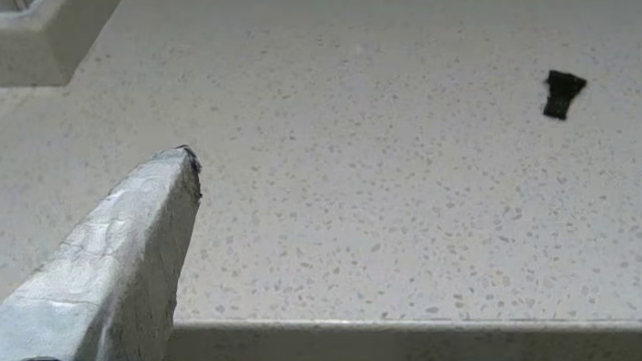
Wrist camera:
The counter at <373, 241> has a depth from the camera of 11 inches.
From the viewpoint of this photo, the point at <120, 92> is 15 inches away.
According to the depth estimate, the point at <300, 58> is 16 inches from the camera.
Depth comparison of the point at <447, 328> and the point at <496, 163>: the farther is the point at <496, 163>.
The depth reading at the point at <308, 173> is 13 inches.
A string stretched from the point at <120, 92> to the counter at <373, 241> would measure 8 inches.
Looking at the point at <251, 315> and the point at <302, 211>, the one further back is the point at <302, 211>.
